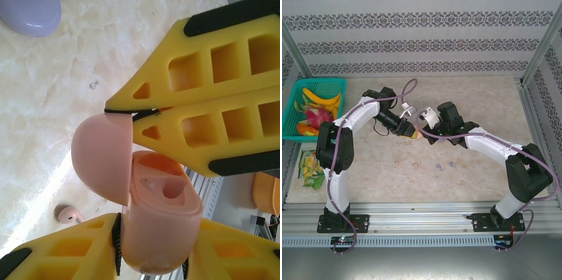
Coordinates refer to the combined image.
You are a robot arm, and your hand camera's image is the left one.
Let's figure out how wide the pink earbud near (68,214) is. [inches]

About 0.6 inches

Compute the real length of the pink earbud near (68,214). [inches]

About 0.8 inches

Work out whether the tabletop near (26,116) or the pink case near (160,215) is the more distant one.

The tabletop

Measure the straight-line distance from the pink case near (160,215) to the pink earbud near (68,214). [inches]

About 7.1 inches

